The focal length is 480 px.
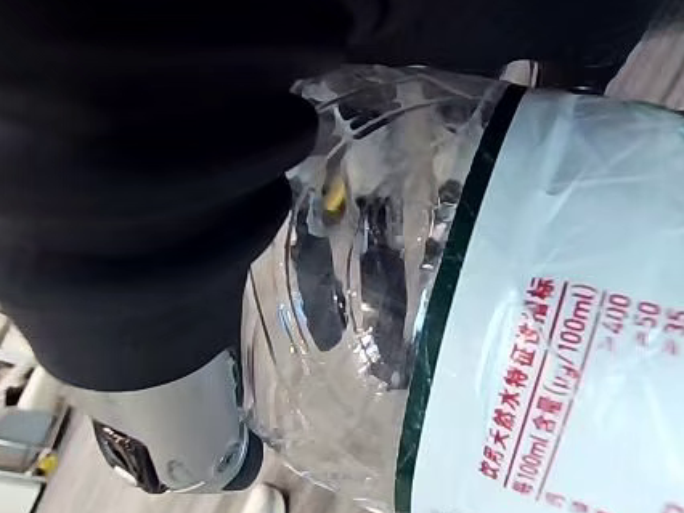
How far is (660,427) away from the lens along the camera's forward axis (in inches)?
2.39

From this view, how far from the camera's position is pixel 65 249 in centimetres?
6.0

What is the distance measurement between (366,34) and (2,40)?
3.4cm

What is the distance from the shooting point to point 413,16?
0.215ft

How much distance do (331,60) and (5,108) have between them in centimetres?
3.3

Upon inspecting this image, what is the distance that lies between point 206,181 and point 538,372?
5.1 cm

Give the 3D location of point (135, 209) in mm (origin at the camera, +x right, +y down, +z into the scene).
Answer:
(-22, -5, 57)

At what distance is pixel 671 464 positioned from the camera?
6.0cm

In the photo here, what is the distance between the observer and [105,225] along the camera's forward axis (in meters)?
0.057

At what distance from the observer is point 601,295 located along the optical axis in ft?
0.215

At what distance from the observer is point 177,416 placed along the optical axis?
86mm

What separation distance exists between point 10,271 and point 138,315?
0.050 feet

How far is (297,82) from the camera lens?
70 mm

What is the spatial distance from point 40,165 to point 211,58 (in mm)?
20

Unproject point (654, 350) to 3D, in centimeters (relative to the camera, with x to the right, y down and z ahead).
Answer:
(4.3, 1.3, 6.2)

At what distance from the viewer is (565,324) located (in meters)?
0.066

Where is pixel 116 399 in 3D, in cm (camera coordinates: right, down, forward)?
(-3.6, 2.3, 8.0)

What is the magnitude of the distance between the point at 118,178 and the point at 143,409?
0.045 meters
